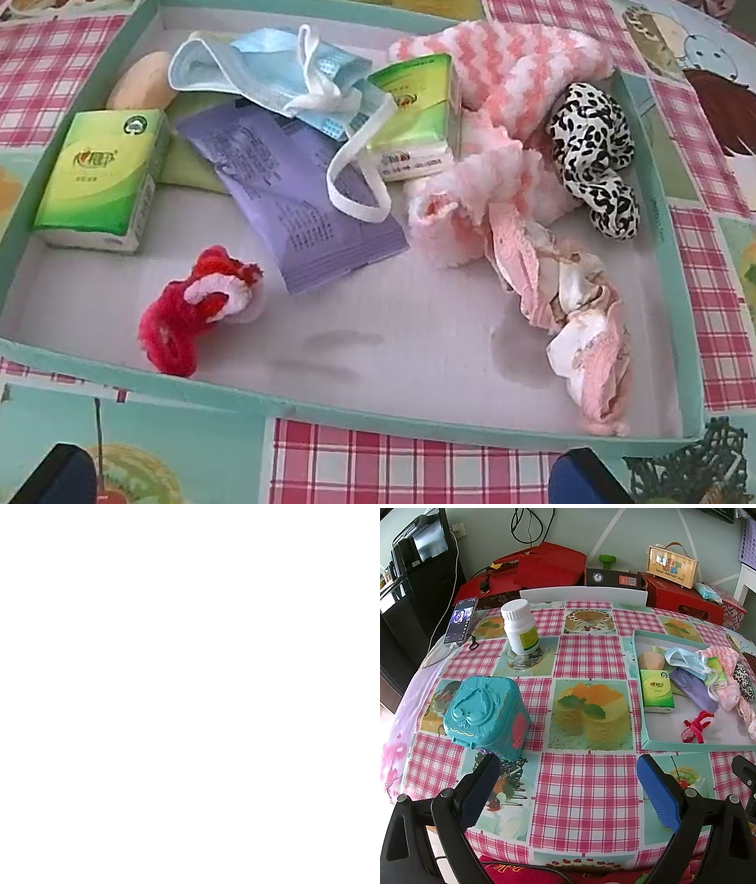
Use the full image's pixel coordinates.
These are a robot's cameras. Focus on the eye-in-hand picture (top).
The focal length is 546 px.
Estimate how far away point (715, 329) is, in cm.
22.9
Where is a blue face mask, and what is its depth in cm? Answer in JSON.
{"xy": [283, 73], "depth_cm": 22.6}
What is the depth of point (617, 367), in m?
0.179
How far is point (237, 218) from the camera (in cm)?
23.9
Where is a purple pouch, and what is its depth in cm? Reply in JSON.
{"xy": [300, 197], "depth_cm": 22.3}
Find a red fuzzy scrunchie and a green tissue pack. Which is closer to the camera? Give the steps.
Red fuzzy scrunchie: pixel (198, 308), depth ≈ 18.7 cm
Green tissue pack: pixel (101, 180), depth ≈ 21.3 cm
Depths: 18.7 < 21.3
Closer to the camera: red fuzzy scrunchie
